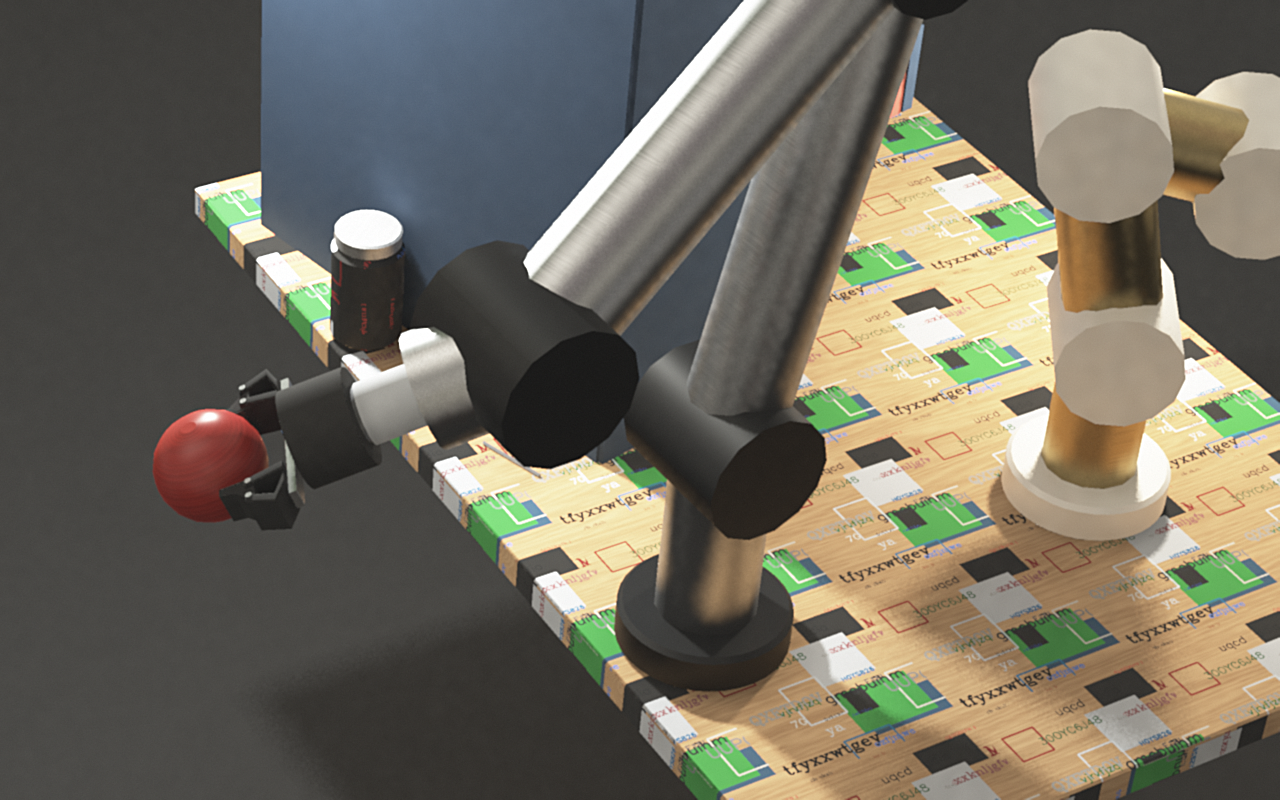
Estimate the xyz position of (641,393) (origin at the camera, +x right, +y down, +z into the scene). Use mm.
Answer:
(1, -5, 2393)

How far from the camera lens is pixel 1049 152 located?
2435mm

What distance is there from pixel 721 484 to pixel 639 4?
37.1 cm

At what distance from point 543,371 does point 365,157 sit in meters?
0.768

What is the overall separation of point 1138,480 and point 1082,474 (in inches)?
2.09

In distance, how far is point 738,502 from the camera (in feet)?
7.733

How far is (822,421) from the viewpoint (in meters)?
2.748

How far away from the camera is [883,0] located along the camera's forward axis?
2.157 meters

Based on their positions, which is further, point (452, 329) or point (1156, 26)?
point (1156, 26)

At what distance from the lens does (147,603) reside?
3.503m

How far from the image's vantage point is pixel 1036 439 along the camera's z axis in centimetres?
269.3

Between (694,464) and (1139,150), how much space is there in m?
0.417

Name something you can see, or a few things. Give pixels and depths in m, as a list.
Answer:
- jar [367, 280]: 2.727 m

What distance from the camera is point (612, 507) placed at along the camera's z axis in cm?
263.4

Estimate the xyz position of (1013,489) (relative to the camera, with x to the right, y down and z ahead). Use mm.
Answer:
(308, 74, 2664)

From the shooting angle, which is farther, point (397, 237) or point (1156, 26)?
point (1156, 26)

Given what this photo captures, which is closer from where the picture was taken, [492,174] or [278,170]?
[492,174]

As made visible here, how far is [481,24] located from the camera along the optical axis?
2.564 m
